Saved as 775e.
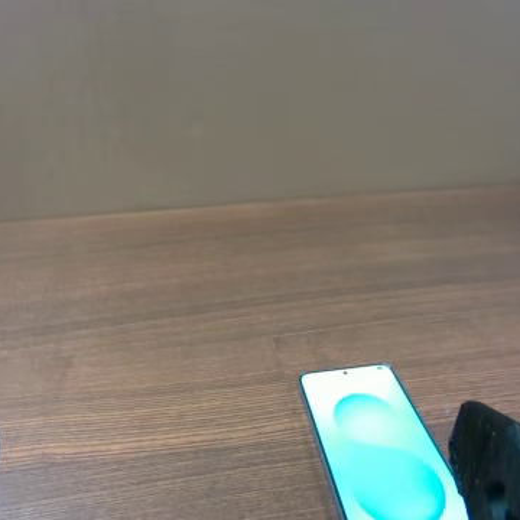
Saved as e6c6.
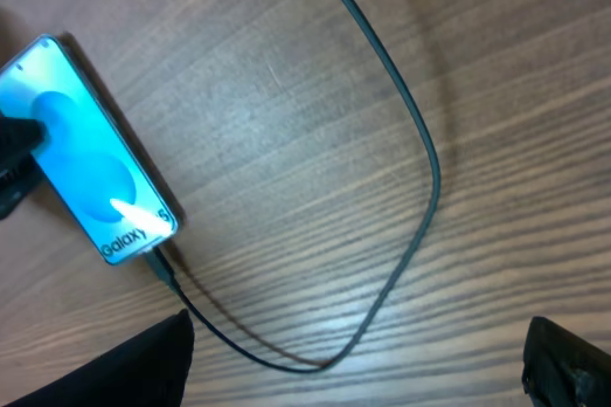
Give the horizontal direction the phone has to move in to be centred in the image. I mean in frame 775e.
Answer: left
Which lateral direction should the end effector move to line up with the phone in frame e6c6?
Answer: left
